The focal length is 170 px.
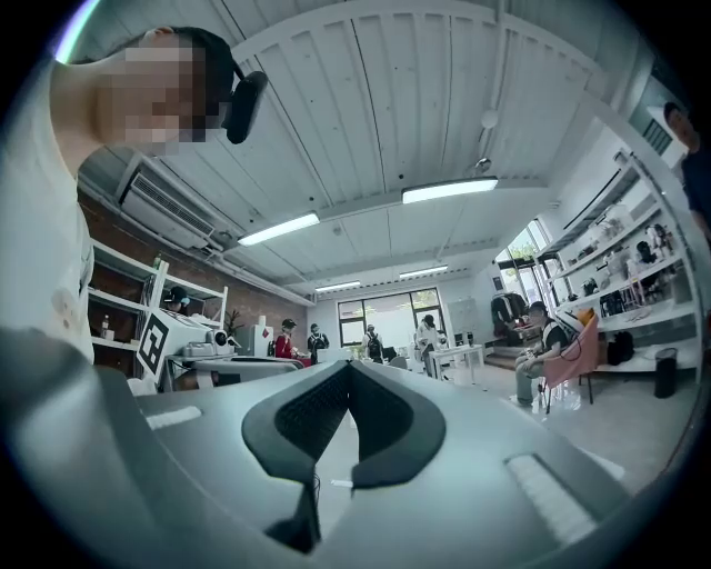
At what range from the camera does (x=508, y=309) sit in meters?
3.848

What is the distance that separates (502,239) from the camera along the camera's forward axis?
308.6 cm

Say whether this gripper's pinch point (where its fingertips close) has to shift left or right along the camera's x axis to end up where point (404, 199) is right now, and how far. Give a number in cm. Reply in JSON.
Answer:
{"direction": "right", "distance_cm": 56.0}

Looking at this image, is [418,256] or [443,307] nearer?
[418,256]

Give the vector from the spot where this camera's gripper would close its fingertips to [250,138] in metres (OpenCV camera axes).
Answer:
(-0.957, -1.384, 1.031)

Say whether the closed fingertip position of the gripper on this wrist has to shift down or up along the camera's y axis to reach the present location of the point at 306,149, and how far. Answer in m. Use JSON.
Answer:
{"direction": "up", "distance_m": 1.350}

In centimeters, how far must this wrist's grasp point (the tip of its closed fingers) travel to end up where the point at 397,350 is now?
473.6

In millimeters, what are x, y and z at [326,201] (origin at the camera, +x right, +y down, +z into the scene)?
(-367, -1044, 2081)

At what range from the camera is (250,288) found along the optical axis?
3509 millimetres

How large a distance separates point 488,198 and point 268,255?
404.7 cm

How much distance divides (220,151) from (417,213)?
265.8cm

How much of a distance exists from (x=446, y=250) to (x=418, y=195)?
233.4 centimetres

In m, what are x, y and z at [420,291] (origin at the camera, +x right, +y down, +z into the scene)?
(1.901, 0.308, 4.616)

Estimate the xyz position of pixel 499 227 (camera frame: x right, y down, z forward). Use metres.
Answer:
(3.050, -1.128, 2.798)

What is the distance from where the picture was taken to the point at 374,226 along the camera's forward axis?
2.679 metres

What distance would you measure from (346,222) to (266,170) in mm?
1358

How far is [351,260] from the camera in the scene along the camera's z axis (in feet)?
12.412

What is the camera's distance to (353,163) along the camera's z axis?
159.8 cm

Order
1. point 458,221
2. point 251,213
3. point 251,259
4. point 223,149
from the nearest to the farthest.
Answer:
point 223,149, point 251,213, point 458,221, point 251,259

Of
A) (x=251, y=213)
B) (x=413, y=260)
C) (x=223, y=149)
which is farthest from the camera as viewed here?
(x=413, y=260)

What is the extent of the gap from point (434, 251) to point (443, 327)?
2143 mm

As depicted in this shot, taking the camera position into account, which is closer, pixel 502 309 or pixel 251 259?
pixel 251 259

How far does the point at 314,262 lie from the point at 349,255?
2.670 feet

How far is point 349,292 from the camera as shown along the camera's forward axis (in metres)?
4.899

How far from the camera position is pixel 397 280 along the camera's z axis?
476.4cm

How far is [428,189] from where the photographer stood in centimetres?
155.6

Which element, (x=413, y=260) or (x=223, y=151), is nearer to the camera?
(x=223, y=151)
